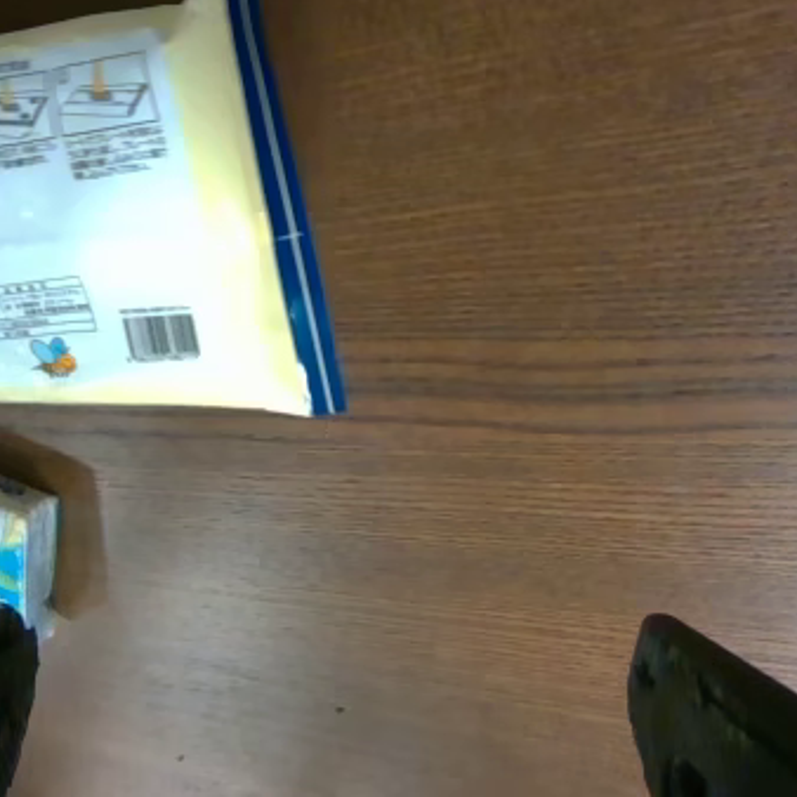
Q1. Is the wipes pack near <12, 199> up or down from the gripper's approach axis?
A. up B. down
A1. A

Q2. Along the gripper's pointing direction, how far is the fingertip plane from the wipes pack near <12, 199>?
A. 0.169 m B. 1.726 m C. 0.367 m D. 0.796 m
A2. A

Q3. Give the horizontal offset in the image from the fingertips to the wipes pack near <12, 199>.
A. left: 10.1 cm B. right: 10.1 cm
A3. A

